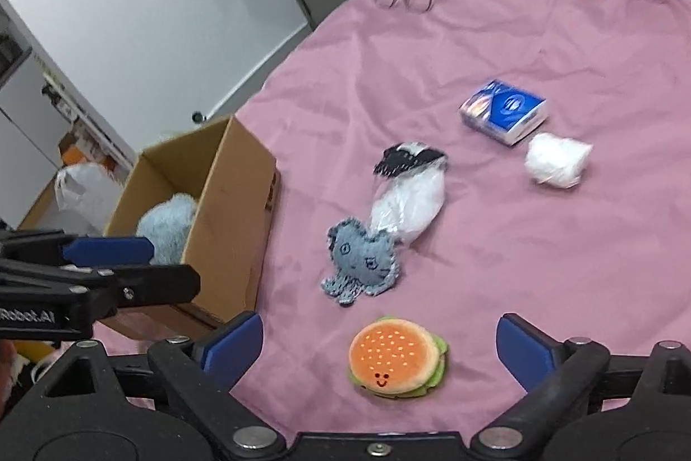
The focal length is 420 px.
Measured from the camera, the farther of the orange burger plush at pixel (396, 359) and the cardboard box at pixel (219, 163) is the cardboard box.
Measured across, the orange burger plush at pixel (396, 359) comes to 6.3 cm.
